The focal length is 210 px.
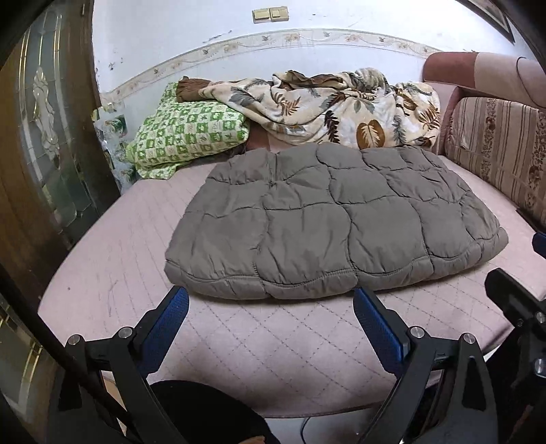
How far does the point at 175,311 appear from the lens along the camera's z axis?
0.10 m

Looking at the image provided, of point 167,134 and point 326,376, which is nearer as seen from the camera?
point 326,376

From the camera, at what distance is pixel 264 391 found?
0.543ft

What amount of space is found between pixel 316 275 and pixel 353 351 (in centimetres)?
9.8

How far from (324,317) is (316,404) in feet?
0.35

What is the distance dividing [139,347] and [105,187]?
1278 millimetres

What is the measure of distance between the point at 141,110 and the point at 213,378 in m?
1.30

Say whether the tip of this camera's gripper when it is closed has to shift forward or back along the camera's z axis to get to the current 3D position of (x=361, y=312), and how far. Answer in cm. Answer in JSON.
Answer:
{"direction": "back", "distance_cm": 3.1}

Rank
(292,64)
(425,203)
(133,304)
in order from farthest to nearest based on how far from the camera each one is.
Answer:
1. (292,64)
2. (133,304)
3. (425,203)

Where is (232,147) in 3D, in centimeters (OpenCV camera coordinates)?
(-15.4, -31.5, 77.2)

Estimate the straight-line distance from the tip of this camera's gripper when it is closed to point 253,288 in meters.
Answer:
0.10

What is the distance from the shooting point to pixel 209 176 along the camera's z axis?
0.39 metres

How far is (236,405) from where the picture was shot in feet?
0.48

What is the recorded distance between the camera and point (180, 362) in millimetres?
195

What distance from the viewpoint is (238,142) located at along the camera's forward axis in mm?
677

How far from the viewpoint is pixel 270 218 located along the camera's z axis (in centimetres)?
25.1

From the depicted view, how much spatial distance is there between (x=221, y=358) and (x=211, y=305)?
7.8cm

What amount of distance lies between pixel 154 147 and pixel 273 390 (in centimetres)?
82.5

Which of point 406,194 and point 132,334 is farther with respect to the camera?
point 406,194

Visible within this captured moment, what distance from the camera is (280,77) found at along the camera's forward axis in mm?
753

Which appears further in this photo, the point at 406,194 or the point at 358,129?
the point at 358,129

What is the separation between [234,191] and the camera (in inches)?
12.70

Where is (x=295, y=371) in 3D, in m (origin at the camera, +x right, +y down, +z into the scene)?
(0.024, 0.148, 0.181)

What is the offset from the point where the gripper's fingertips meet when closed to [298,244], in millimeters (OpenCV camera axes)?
(27, -18, 86)

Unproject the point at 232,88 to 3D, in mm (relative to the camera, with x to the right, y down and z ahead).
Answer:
(-143, -509, 636)

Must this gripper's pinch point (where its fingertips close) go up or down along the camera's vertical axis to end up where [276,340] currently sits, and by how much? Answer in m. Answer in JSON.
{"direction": "down", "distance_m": 0.091}

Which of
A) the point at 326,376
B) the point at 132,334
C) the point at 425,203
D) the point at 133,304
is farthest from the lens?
the point at 133,304
